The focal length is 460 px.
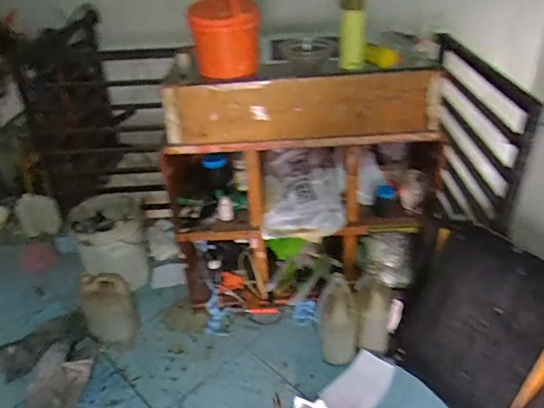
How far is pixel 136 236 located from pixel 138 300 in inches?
10.50

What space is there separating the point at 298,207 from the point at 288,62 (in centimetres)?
51.0

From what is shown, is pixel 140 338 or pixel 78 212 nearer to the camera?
pixel 140 338

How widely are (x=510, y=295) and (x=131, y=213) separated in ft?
5.175

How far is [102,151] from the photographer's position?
2315mm

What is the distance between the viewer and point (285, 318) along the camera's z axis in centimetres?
184.2

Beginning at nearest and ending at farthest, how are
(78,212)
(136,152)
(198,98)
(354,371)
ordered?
(198,98) < (354,371) < (78,212) < (136,152)

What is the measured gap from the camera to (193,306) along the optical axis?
1.867 m

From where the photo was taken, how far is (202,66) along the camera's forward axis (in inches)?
60.18

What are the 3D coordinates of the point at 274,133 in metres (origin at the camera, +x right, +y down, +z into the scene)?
(0.009, -0.239, 1.551)

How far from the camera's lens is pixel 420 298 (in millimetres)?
1538

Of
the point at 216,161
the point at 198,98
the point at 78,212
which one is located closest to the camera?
the point at 198,98

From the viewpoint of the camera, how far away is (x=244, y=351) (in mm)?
1731

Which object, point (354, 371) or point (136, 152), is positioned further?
point (136, 152)

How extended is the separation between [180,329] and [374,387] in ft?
2.526

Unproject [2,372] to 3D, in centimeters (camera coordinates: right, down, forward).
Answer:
(-98.4, 61.7, 167.3)

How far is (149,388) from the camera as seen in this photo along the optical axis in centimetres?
160.2

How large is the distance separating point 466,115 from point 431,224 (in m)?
0.395

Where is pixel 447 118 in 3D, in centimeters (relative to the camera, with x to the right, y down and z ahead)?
(59.7, -29.3, 156.0)

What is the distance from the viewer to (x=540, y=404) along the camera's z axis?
142.8 centimetres

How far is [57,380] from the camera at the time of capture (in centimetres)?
156.4

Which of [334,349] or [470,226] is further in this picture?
[334,349]

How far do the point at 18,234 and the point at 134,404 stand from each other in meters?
1.195
